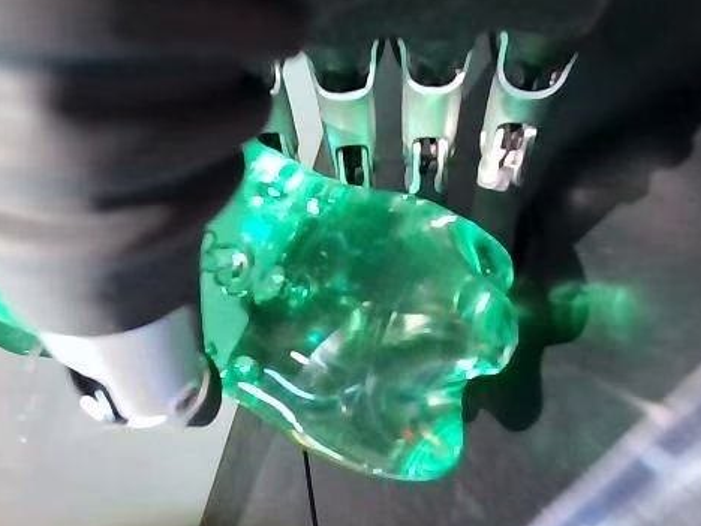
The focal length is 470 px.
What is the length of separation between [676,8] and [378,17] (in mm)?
122

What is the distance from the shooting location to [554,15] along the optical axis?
0.078 metres

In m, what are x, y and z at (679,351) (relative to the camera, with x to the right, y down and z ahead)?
(0.087, 0.023, 0.123)

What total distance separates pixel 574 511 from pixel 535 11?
0.139 m

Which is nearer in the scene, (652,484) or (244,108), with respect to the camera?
(244,108)

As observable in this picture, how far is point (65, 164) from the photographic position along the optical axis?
52 mm

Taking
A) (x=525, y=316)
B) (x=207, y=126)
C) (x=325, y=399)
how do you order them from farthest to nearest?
(x=525, y=316) > (x=325, y=399) > (x=207, y=126)

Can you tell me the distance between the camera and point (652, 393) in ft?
0.418

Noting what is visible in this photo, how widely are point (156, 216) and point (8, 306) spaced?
3.0 cm

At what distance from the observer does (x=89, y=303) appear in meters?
0.068

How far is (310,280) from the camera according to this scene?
4.90 inches

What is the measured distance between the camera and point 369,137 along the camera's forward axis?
0.165 m

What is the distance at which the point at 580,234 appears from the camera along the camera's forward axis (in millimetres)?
159

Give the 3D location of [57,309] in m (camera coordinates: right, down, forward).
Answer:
(-0.042, 0.007, 0.068)

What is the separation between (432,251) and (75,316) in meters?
0.083

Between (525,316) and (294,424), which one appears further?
(525,316)

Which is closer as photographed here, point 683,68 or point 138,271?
point 138,271

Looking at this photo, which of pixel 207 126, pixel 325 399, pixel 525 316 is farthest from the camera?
pixel 525 316

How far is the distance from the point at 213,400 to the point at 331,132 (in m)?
0.098

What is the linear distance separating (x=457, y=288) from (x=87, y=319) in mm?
83

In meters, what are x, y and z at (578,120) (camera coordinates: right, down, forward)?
(0.079, -0.049, 0.168)

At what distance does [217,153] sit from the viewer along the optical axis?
64mm

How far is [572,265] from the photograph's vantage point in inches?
6.27
